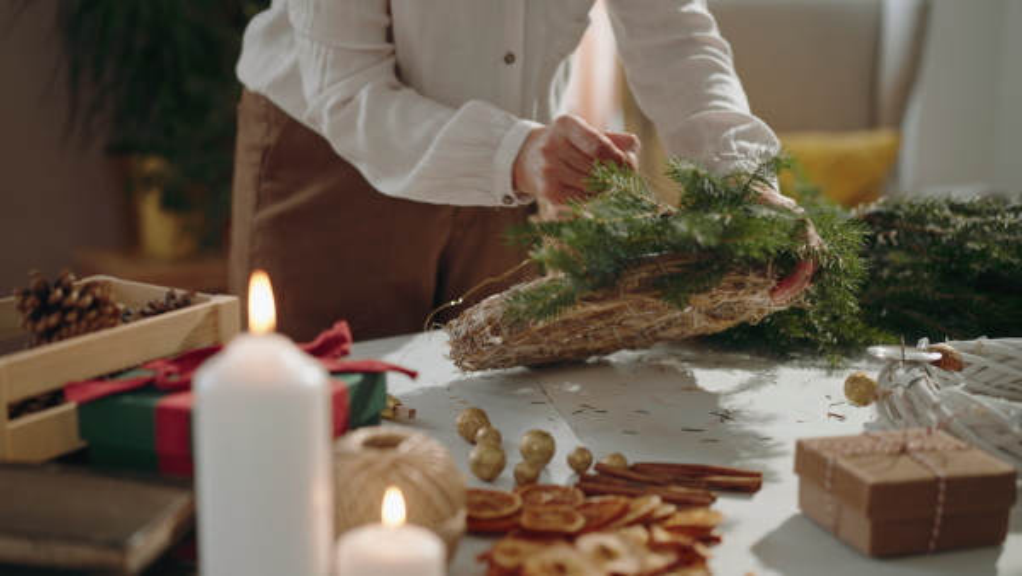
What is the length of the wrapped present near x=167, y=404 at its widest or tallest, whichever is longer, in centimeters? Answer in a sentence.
Measured end to end, the wrapped present near x=167, y=404 is approximately 23.7 cm.
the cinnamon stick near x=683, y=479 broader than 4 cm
No.
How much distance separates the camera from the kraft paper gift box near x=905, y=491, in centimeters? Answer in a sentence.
The kraft paper gift box near x=905, y=491 is at a depth of 107.0 cm.
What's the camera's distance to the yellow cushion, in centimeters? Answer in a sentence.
The yellow cushion sits 298.8 cm from the camera.
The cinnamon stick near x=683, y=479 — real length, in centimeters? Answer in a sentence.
The true length of the cinnamon stick near x=683, y=479, not its pixel size, is 12.9 cm.
